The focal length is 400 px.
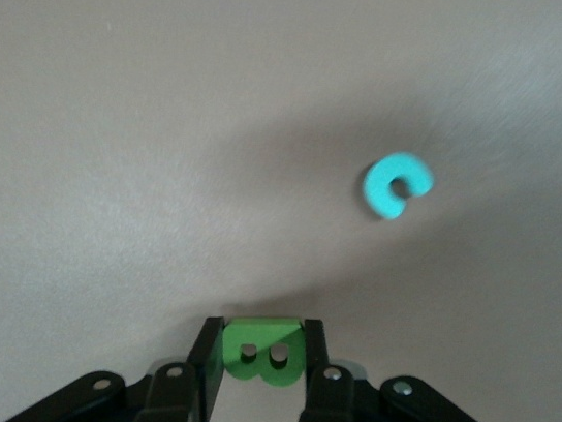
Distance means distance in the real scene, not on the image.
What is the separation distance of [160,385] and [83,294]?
7.9cm

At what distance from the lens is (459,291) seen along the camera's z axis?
0.166 m

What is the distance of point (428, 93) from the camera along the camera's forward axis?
161 mm

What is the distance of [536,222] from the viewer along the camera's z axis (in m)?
0.163

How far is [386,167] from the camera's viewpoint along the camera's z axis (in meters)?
0.157

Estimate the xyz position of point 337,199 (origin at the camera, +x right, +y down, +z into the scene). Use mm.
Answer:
(23, -5, 165)

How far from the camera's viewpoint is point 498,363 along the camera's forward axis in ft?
0.549

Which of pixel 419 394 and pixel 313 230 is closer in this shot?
pixel 419 394

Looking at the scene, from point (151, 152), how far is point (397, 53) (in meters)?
0.109

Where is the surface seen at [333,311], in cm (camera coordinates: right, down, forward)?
(2.2, 4.2, 16.9)

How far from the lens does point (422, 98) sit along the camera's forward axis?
0.529 feet

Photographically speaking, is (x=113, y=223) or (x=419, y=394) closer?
(x=419, y=394)

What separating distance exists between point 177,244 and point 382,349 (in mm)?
97

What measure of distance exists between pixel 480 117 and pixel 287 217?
0.089 metres

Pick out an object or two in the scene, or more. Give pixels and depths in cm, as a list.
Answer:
- green letter (261, 355): 15.7 cm

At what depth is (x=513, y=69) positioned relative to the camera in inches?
6.27

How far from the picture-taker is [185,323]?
0.171 meters
